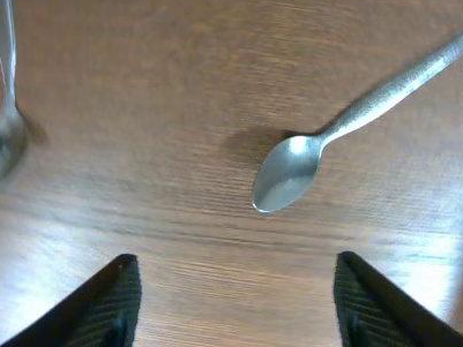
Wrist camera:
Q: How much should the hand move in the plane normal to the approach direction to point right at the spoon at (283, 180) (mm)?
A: Right: 23 mm and down: 31 mm
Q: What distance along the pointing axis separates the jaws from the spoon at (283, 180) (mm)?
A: 93 mm
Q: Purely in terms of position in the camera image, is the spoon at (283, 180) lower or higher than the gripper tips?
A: Higher
